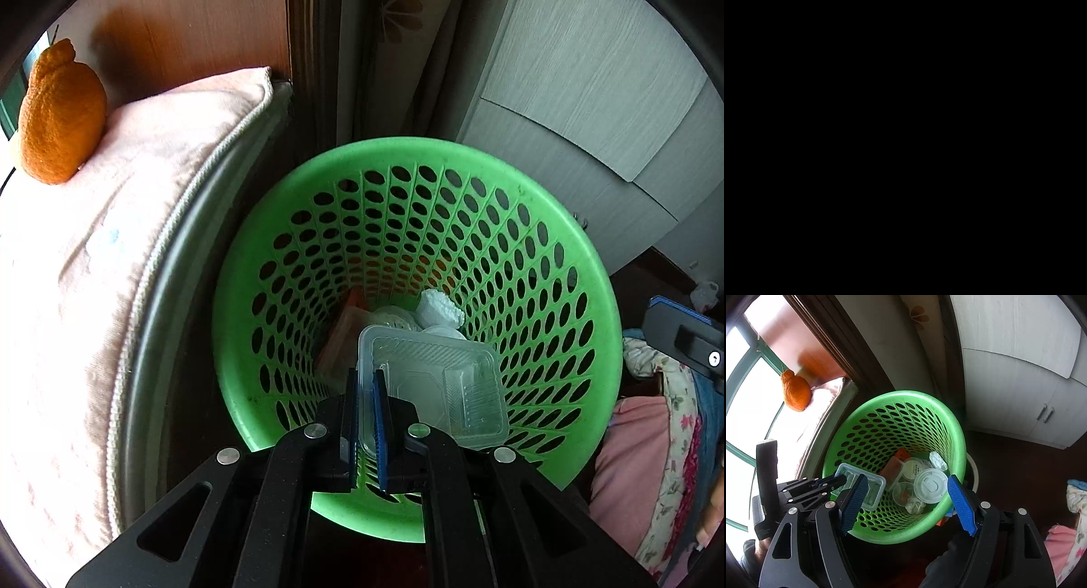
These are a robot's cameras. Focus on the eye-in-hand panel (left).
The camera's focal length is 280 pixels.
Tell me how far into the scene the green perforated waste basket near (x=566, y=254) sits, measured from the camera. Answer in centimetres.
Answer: 18.1cm.
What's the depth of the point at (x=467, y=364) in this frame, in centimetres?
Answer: 14.9cm.
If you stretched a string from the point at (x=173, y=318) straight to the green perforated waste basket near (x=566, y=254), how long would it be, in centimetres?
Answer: 26.7cm.
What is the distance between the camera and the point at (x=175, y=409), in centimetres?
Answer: 10.3cm.
